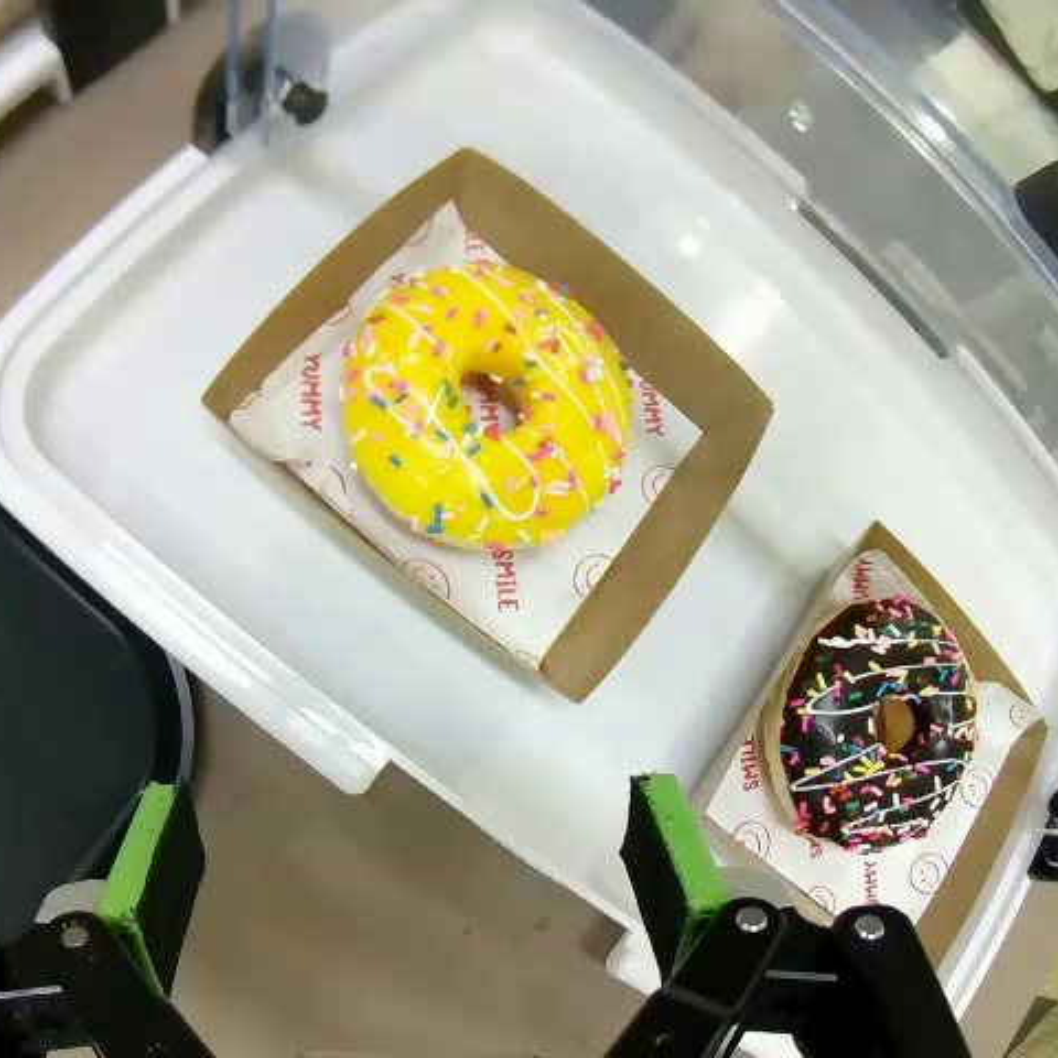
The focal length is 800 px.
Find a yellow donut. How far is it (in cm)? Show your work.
Location: (474, 486)
Edge pixels: (347, 405), (629, 405)
Span in the image = 629 - 347 = 282 px
Physical span ~ 8.8 cm
Distance from the camera = focal length * physical span / span in the image = 800 * 8.8 / 282 = 25.0 cm
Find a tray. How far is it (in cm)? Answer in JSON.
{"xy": [250, 585], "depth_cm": 23.9}
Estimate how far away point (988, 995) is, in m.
0.29
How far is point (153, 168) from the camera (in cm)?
25.9
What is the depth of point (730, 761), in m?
0.24
